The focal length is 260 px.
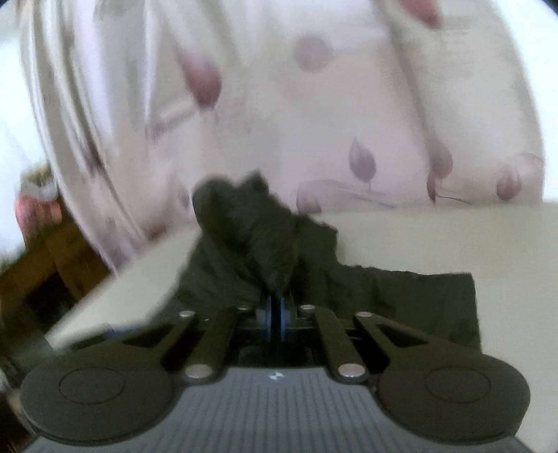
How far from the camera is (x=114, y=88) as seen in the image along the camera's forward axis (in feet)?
1.772

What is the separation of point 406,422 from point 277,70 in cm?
47.1

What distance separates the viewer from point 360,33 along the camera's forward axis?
28.3 centimetres

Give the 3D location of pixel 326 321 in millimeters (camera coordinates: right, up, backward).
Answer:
(16, -29, -86)

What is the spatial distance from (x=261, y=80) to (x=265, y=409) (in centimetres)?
48.1

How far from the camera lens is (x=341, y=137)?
0.424 m

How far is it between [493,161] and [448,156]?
0.087 meters

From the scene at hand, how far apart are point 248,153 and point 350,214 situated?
23.5 centimetres

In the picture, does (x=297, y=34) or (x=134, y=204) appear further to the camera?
(x=134, y=204)

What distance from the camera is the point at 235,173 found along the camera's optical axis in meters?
0.532

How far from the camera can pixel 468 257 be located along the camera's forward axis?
0.939 feet

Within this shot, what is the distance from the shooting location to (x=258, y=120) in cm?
45.6

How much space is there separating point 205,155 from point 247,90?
0.181 meters

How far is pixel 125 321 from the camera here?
386 millimetres

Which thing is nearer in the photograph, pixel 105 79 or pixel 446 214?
pixel 446 214

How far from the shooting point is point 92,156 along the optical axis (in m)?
0.687

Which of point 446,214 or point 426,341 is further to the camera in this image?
point 446,214

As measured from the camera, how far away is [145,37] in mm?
441

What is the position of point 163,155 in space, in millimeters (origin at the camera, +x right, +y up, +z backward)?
(-298, 210, -599)

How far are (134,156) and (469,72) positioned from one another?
77.4cm

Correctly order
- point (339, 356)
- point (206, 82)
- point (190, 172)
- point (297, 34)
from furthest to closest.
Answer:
point (190, 172)
point (206, 82)
point (297, 34)
point (339, 356)

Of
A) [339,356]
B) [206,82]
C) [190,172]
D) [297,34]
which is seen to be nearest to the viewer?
[339,356]

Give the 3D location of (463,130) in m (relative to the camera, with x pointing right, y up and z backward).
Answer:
(0.292, 0.170, -0.309)
